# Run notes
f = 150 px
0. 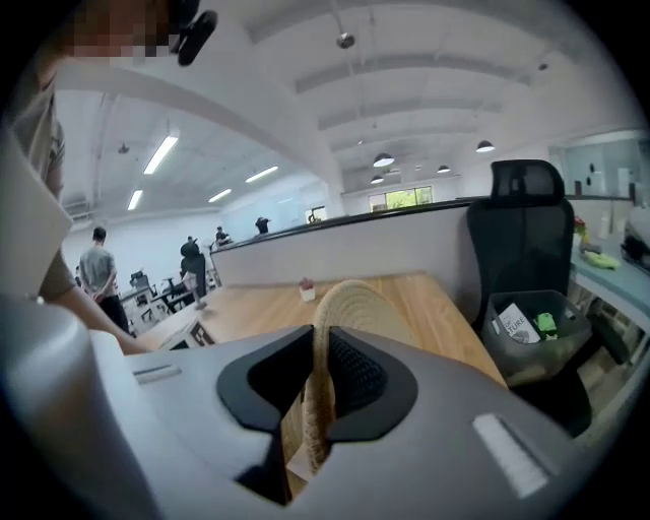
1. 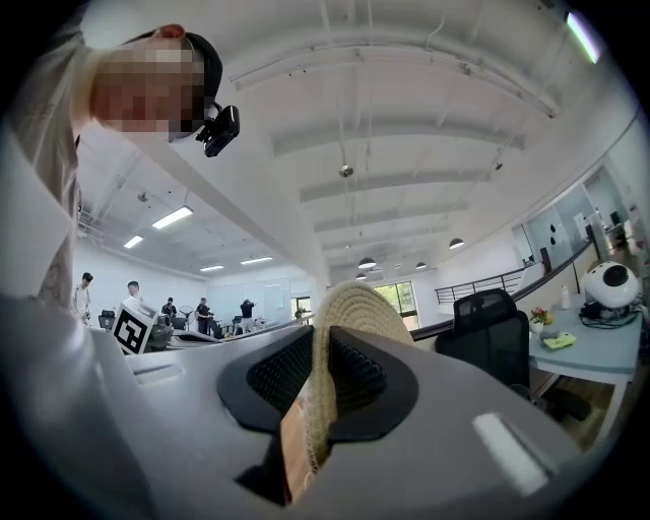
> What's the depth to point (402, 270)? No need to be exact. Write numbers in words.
Six hundred forty-eight centimetres
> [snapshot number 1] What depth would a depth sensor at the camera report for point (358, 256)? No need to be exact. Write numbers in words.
Six hundred seventy-five centimetres
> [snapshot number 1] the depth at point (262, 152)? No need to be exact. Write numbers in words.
One hundred ninety-three centimetres
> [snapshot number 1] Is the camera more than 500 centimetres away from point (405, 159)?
Nope
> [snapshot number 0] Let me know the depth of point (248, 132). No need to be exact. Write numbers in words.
One hundred thirty-two centimetres
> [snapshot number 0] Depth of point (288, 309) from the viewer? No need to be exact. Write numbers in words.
Fifty-three centimetres
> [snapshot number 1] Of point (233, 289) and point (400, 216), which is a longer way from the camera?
Point (233, 289)
